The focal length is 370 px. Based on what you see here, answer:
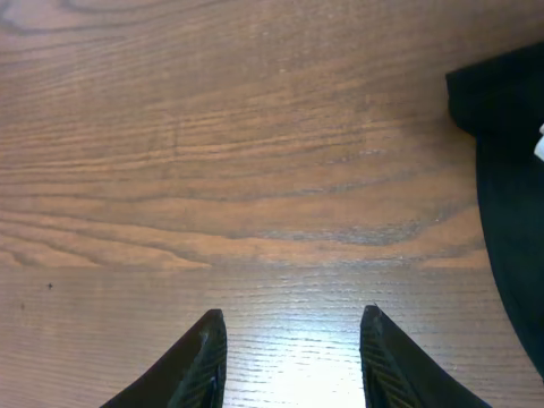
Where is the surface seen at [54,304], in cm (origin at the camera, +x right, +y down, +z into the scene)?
(-18.6, 8.6, 32.4)

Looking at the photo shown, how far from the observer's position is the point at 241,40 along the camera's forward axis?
0.877ft

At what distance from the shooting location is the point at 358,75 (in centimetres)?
23.2

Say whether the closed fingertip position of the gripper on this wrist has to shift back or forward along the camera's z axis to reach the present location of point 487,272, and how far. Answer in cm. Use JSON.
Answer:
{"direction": "forward", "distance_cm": 10.2}

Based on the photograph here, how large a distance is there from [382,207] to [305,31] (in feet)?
0.430

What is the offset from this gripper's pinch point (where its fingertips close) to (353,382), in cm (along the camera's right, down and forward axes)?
(4.5, 7.5, 12.7)

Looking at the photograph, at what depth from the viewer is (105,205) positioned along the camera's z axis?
12.12 inches

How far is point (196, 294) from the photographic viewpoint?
26.9cm

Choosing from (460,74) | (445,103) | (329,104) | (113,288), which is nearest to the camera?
(460,74)

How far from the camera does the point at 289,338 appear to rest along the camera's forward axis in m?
0.239

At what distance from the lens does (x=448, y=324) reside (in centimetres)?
20.3

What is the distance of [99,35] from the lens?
0.324m

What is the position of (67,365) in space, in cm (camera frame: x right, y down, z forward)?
(-17.0, 13.5, 31.3)

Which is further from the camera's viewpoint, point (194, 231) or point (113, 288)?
point (113, 288)

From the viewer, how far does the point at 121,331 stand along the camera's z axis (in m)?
0.294

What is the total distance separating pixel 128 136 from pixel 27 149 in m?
0.120

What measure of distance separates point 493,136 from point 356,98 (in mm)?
83

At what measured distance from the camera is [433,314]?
0.206 meters

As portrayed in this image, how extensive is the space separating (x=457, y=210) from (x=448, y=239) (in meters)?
0.018

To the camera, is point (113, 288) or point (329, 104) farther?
point (113, 288)

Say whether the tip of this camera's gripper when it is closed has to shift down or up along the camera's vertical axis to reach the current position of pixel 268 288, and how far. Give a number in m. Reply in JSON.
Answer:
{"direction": "down", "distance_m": 0.022}

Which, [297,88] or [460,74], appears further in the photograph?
[297,88]

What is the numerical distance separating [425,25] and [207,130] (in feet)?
0.528

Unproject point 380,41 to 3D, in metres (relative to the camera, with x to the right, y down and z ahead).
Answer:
(0.069, -0.103, 0.228)

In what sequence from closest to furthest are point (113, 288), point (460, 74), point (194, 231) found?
point (460, 74) < point (194, 231) < point (113, 288)

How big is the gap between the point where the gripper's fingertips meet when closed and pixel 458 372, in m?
0.156

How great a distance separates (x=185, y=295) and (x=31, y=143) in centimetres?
21.5
